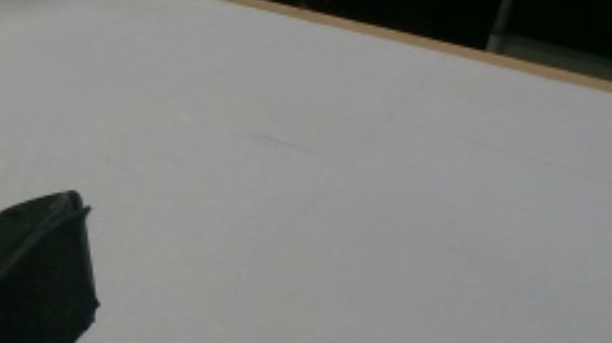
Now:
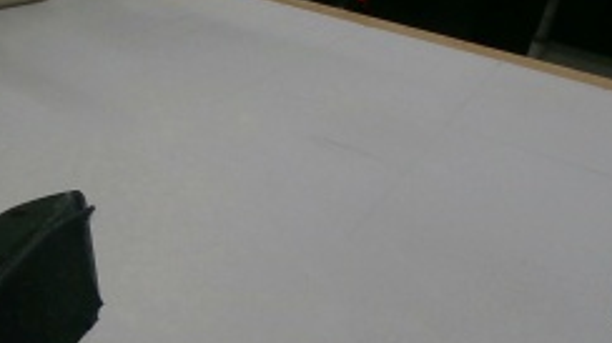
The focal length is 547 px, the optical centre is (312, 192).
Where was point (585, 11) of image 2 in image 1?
[541, 3]
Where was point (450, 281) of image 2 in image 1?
[385, 273]
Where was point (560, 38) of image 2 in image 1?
[518, 31]
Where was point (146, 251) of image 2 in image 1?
hidden
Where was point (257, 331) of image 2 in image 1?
[187, 332]
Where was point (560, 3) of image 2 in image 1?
out of view
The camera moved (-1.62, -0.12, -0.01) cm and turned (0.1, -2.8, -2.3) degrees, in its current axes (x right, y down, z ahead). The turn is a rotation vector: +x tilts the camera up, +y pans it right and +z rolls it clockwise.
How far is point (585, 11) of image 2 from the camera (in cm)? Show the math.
Match in image 1: (541, 3)
Lens distortion: small
With the camera's turn undone = (541, 3) rotated by (-0.1, 2.8, 2.3) degrees = (581, 10)
Parallax in x = 581 - 585 = -4 px, too small to triangulate
Depth by eye ≈ 146.5 cm
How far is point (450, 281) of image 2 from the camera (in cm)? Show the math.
Match in image 1: (385, 273)
Lens distortion: small
With the camera's turn undone = (385, 273) rotated by (-0.1, 2.8, 2.3) degrees = (409, 278)
Parallax in x = 409 - 450 = -41 px
Pixels from centre = 409 - 312 = 97 px
Depth = (focal length · move right - pixels from centre · move ahead) / parallax = (547 · (-1.62) - 97 · (-0.01)) / (-41) = (-886.14 - (-0.97)) / (-41) = -885.17 / (-41) = 21.6 cm
